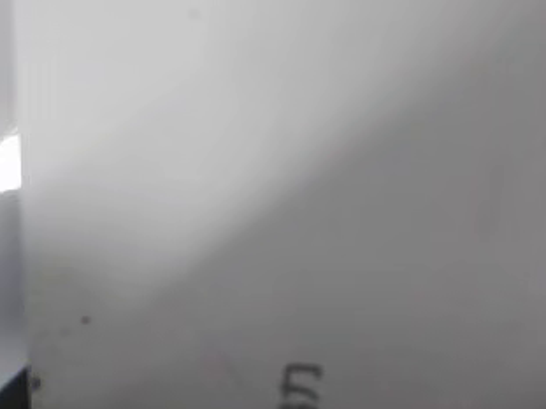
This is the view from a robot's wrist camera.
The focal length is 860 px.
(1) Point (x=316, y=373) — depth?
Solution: Looks like 0.092 m.
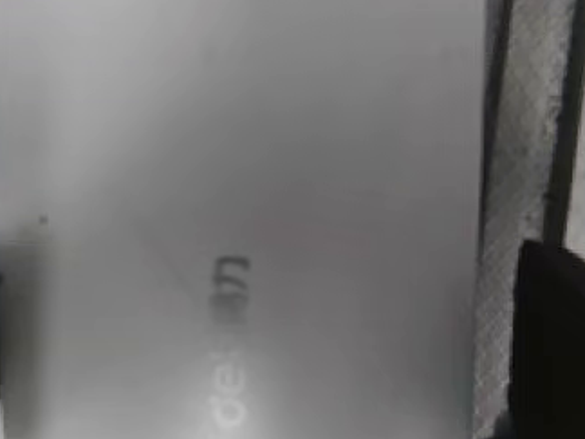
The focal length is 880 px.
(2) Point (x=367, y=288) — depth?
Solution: Looks like 0.113 m.
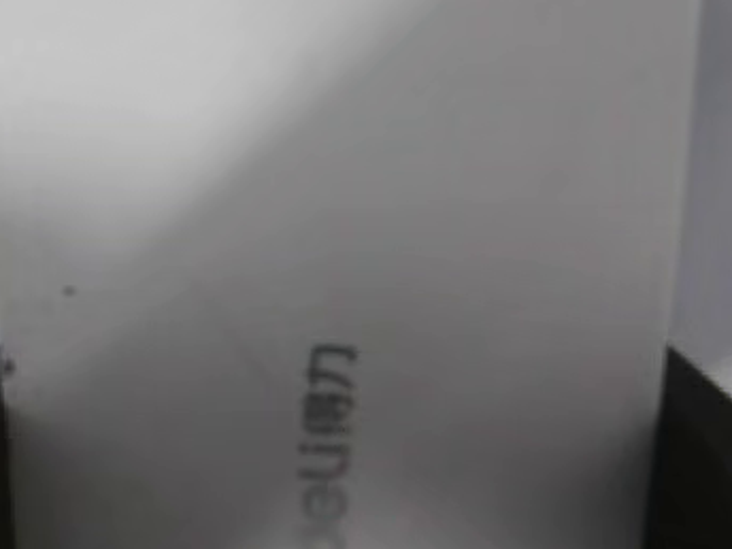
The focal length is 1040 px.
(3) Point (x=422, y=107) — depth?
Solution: Looks like 0.086 m.
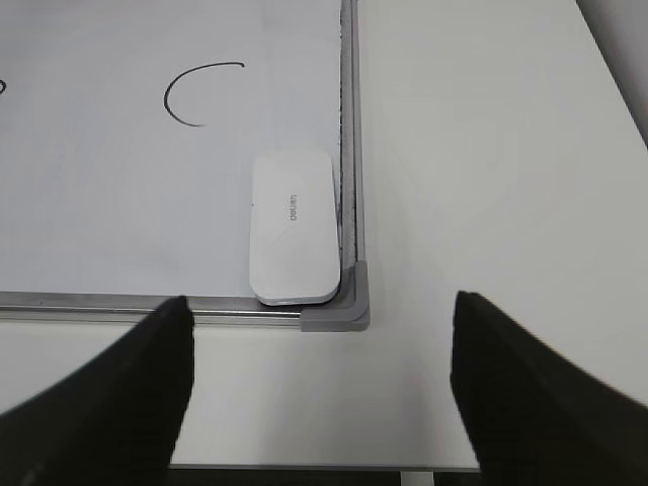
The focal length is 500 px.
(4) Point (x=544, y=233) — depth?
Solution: Looks like 0.384 m.
